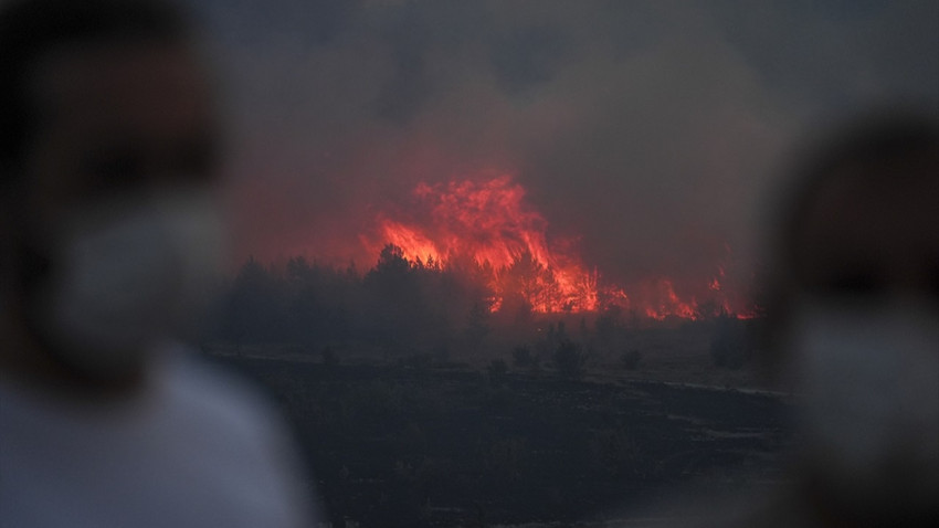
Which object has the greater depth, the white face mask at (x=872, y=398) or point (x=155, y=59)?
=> Farther: the white face mask at (x=872, y=398)
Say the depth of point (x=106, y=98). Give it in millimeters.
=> About 497 mm.
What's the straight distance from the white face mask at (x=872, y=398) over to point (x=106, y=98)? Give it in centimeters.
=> They're about 50.6 cm apart.
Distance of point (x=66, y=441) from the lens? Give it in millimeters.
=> Point (x=66, y=441) sits about 485 mm away.
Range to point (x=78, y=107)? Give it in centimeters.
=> Looks like 49.0 cm.
